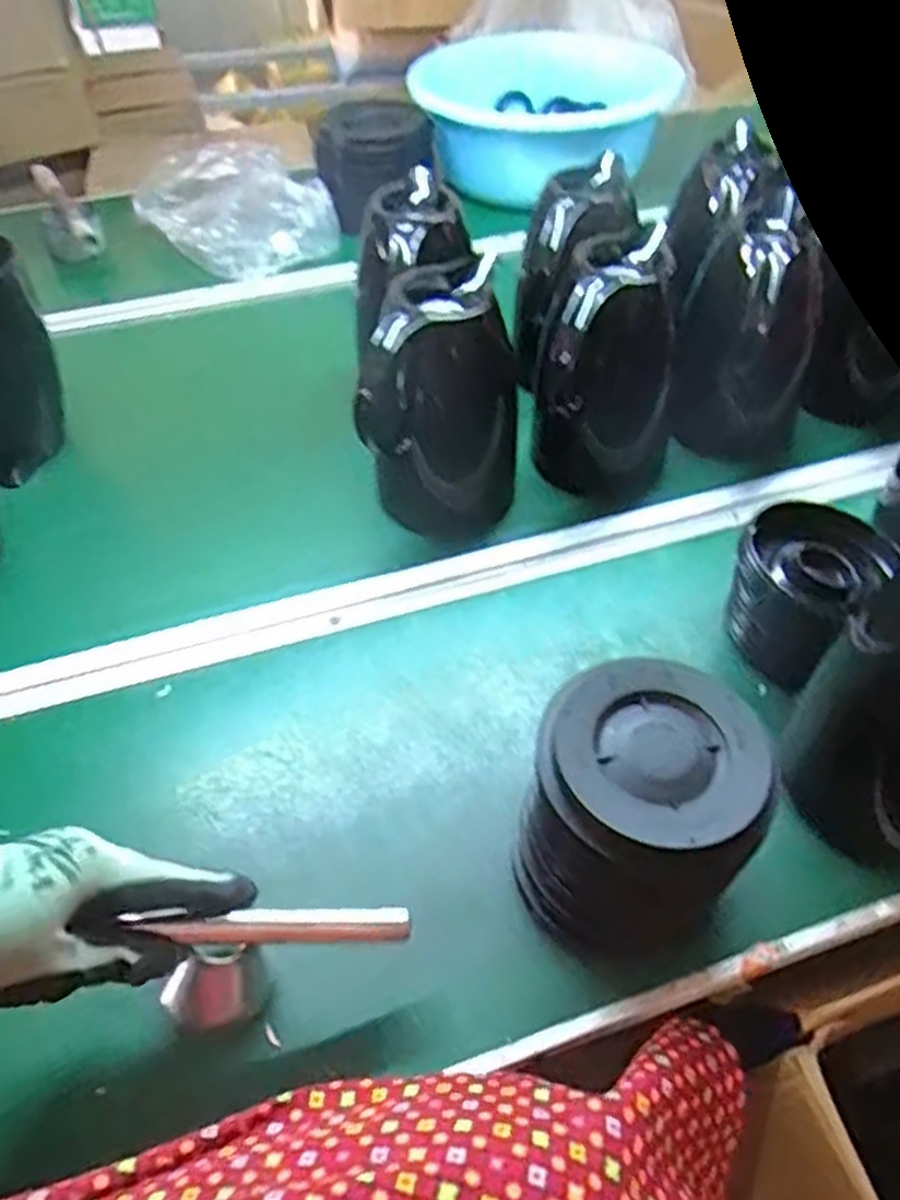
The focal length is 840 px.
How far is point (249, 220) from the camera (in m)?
1.058
